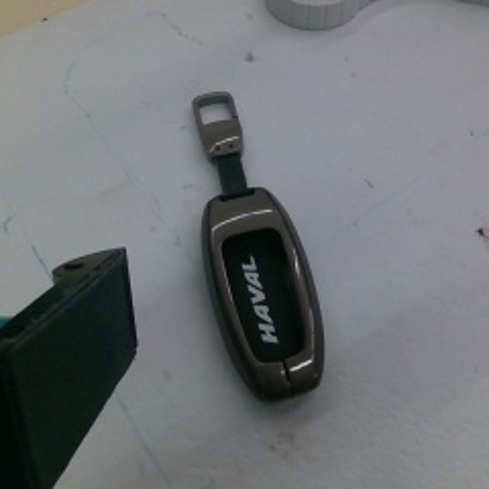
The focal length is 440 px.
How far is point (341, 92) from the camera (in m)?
0.24
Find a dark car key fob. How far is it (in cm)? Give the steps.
Location: (257, 267)
Edge pixels: (204, 257), (297, 232)
Size in pixels = √((297 − 204)² + (257 − 232)²) = 96 px
True size ≈ 3.9 cm
Distance from the camera = focal length × true size / size in pixels = 440 × 3.9 / 96 = 17.9 cm
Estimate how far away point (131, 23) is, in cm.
25.7
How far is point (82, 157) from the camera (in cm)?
21.7
